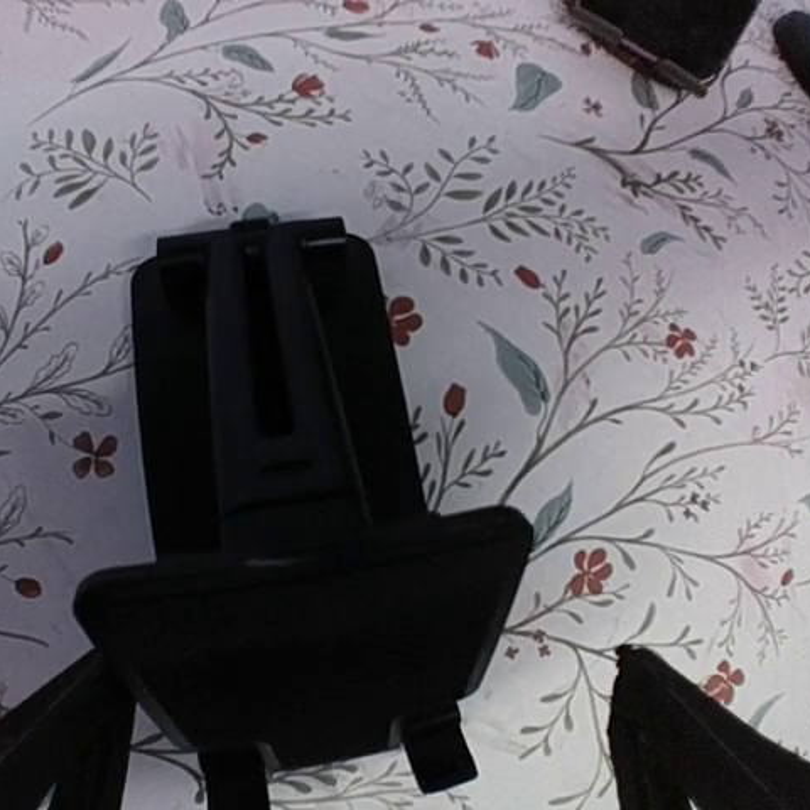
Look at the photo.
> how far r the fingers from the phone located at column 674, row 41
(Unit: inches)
Roughly 10.2in
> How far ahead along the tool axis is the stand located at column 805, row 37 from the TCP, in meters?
Roughly 0.261m
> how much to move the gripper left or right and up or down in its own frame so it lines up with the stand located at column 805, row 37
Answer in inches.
Right: 11.1in, then up: 7.5in
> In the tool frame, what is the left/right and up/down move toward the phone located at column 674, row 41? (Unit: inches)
Right: 5.1in, then up: 5.6in
